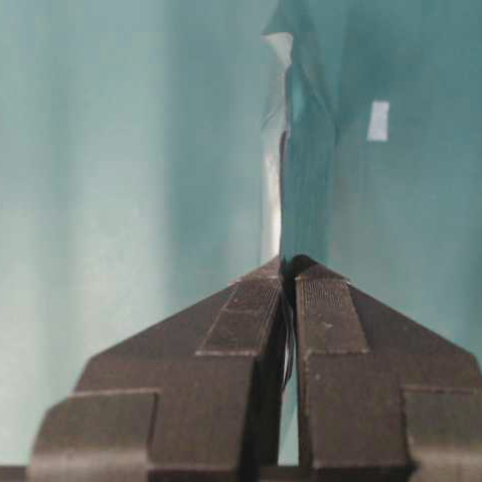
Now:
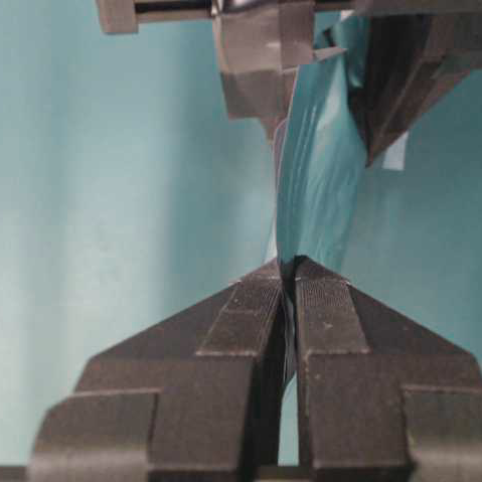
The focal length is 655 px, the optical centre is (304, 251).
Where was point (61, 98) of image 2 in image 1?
[59, 89]
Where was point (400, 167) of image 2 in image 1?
[384, 138]
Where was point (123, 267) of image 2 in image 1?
[127, 248]
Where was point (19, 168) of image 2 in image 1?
[24, 158]
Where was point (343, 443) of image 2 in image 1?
on the gripper
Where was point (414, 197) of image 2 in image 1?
[399, 166]
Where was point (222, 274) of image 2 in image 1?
[221, 250]
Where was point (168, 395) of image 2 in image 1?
on the gripper
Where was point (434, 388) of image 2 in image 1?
on the gripper
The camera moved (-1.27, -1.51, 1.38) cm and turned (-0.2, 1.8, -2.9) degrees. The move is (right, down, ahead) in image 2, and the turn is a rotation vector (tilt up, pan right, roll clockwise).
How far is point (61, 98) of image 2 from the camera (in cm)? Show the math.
Same point in image 1: (59, 89)
Lens distortion: small
With the camera's turn undone = (59, 89) rotated by (0.2, -1.8, 2.9) degrees = (44, 72)
Parallax in y = 72 - 98 = -26 px
Pixels from centre = 72 - 251 = -179 px
Depth = (focal length × move down - pixels from centre × move ahead) / parallax = (655 × (-1.51) - (-179) × 1.38) / (-26) = (-989.05 - (-247.02)) / (-26) = -742.03 / (-26) = 28.5 cm
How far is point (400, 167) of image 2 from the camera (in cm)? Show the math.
Same point in image 1: (384, 138)
Lens distortion: small
With the camera's turn undone = (384, 138) rotated by (0.2, -1.8, 2.9) degrees = (369, 140)
Parallax in x = 369 - 400 = -31 px
Pixels from centre = 369 - 304 = 65 px
Depth = (focal length × move right - pixels from centre × move ahead) / parallax = (655 × (-1.27) - 65 × 1.38) / (-31) = (-831.85 - 89.7) / (-31) = -921.55 / (-31) = 29.7 cm
